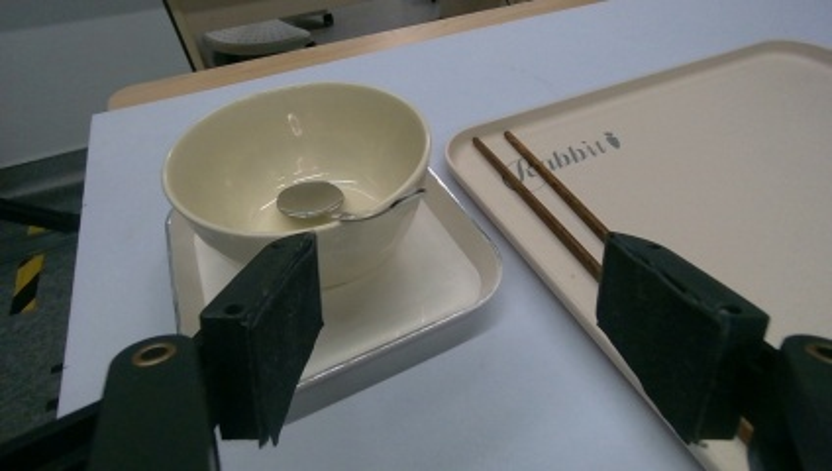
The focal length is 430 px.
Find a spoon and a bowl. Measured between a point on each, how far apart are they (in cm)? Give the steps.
Spoon: pixel (311, 201), depth: about 23.8 cm
Bowl: pixel (338, 132), depth: about 24.7 cm
Difference in the image plane: about 4.3 cm
Depth difference = 24.7 - 23.8 = 0.9 cm
Straight-line distance = sqrt(difference in the image plane^2 + depth difference^2) = sqrt(4.3^2 + 0.9^2) = 4.4 cm
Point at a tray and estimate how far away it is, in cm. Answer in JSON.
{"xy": [689, 150], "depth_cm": 29.5}
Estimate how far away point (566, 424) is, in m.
0.17
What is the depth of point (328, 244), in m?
0.16
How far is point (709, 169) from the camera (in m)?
0.28
